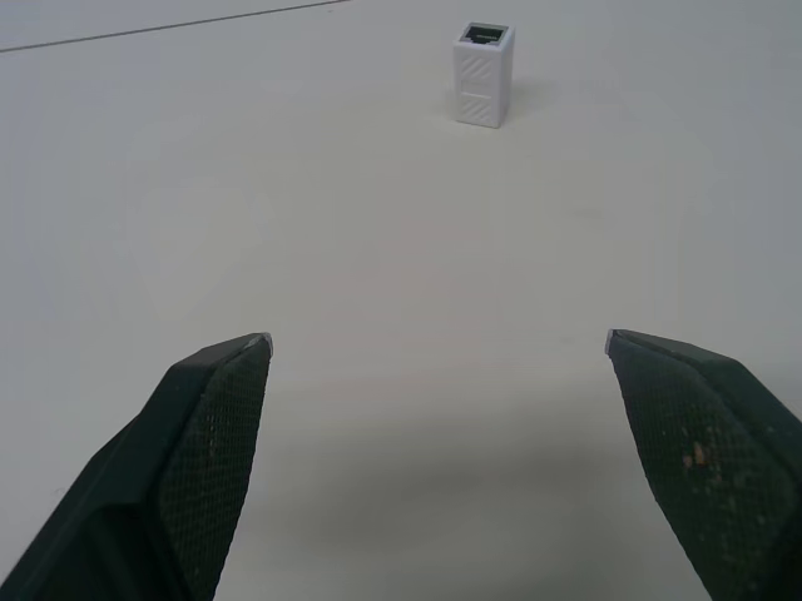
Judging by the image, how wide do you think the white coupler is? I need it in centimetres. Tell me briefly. About 2.3 cm.
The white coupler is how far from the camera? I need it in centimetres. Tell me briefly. The depth is 19.6 cm.
